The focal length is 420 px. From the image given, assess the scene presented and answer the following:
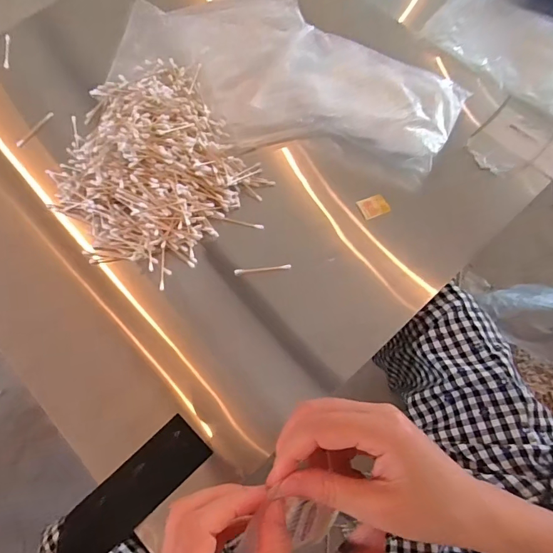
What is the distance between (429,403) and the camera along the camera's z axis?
50.1 cm

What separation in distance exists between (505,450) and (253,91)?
58.7 centimetres

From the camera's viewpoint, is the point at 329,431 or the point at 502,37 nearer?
the point at 329,431

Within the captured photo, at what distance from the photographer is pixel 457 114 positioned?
0.643 m

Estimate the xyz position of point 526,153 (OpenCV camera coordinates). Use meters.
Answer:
(0.353, -0.170, 0.637)

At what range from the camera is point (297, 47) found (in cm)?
70.7

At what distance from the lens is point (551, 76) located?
697 mm

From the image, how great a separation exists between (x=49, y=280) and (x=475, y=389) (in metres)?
0.640

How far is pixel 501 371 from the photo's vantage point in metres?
0.471

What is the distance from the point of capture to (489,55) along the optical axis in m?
0.724

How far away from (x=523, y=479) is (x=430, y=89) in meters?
0.503

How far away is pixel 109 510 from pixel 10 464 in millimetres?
658

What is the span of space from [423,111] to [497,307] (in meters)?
0.495

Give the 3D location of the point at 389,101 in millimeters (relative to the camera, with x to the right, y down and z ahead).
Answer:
(156, -241, 628)

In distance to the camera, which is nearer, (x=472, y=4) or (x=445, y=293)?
(x=445, y=293)

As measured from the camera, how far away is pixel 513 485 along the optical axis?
398mm

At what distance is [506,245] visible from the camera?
4.021 ft

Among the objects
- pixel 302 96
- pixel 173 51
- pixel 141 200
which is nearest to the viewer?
pixel 141 200

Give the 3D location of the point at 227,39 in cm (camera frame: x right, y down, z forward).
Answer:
(-8.6, -39.7, 75.7)

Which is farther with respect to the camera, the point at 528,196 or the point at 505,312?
the point at 505,312

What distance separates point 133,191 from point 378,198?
1.088ft

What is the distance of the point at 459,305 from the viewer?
0.544 metres

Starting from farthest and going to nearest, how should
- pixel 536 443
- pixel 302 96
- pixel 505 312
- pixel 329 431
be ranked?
1. pixel 505 312
2. pixel 302 96
3. pixel 536 443
4. pixel 329 431
